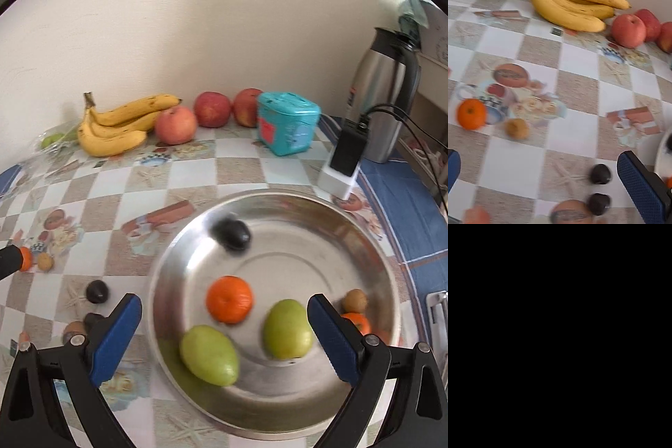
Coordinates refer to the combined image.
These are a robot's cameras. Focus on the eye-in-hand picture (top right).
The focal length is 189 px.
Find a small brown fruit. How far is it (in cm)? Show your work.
Location: (516, 129)
Edge pixels: (516, 118), (516, 140)
Span in the image = 140 - 118 = 22 px
Actual span ≈ 2.5 cm
Distance from the camera = focal length · actual span / span in the image = 189 · 2.5 / 22 = 21.5 cm
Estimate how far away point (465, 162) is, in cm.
19.3
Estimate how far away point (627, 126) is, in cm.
25.2
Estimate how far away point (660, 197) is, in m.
0.061
